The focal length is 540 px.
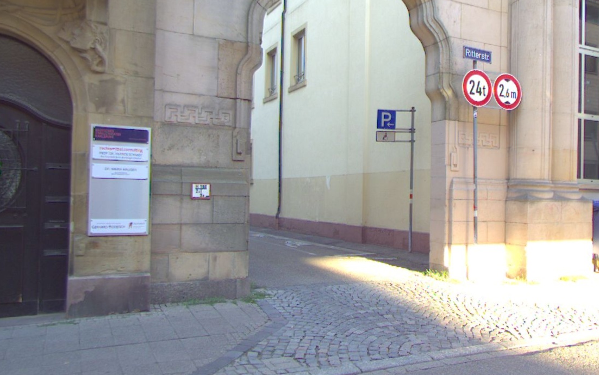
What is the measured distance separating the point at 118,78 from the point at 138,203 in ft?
4.57

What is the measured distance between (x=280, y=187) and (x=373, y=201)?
6.24m

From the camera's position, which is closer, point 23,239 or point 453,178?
point 23,239

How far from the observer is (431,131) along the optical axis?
8922 millimetres

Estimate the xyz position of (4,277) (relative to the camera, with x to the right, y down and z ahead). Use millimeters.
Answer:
(-3216, 944, 6177)

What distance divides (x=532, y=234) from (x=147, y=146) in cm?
619

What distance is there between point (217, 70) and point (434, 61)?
12.0ft

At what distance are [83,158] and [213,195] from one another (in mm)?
1619

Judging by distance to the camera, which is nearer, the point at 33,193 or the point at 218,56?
the point at 33,193

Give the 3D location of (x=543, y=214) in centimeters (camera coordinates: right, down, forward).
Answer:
(412, 44, 871)

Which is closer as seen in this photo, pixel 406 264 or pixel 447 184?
pixel 447 184

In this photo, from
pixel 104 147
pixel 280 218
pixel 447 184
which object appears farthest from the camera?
pixel 280 218

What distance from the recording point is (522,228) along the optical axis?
8.56 m

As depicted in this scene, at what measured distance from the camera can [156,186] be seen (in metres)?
6.75

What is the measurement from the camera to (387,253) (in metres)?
10.9

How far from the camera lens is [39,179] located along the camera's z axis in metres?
6.24

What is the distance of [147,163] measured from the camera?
6422 mm

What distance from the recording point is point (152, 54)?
22.5 feet

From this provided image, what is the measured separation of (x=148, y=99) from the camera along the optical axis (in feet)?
21.9

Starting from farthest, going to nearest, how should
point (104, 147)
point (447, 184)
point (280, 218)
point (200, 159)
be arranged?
point (280, 218)
point (447, 184)
point (200, 159)
point (104, 147)

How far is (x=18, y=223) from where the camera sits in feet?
20.4

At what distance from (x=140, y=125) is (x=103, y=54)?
85cm

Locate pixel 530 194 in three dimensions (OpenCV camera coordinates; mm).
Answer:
(3851, 103, 8619)
